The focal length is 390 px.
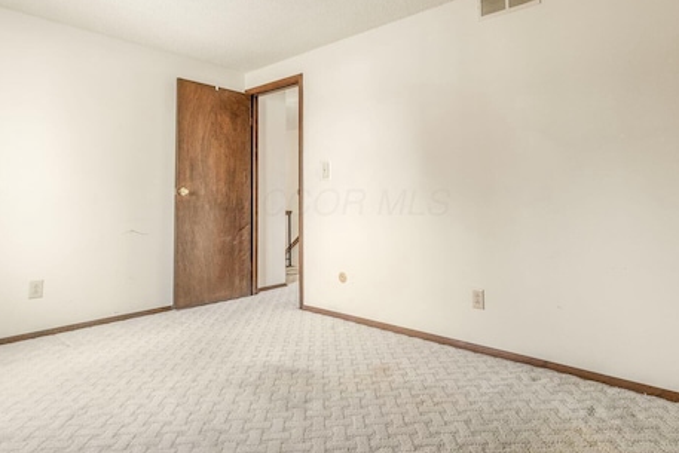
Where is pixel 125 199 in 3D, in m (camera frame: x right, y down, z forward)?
(-1.86, -0.25, 3.47)

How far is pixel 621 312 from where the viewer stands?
202 cm

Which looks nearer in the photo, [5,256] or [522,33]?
[522,33]

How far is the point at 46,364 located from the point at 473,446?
2.49m

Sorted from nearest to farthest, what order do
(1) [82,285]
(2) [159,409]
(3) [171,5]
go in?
(2) [159,409], (3) [171,5], (1) [82,285]

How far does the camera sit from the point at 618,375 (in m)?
2.04

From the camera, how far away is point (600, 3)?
200 centimetres

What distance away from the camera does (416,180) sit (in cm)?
284

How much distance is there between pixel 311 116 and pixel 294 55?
67 cm

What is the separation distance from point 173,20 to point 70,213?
1.71m

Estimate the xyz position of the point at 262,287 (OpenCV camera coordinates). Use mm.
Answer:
(-862, 672, 4491)

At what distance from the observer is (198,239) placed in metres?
3.85

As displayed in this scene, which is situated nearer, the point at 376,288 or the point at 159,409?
the point at 159,409

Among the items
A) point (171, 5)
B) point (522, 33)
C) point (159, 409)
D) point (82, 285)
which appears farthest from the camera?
point (82, 285)

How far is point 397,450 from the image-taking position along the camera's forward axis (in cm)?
155

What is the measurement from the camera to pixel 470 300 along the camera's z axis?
259cm

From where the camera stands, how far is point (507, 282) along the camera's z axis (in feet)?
7.91

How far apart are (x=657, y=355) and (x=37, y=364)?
11.4 ft

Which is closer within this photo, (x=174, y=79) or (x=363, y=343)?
(x=363, y=343)

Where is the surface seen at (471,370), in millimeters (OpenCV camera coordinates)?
(770, 826, 2281)

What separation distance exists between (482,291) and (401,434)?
1183mm

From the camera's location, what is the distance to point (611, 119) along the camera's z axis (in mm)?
1992

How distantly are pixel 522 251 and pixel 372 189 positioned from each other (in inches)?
49.2
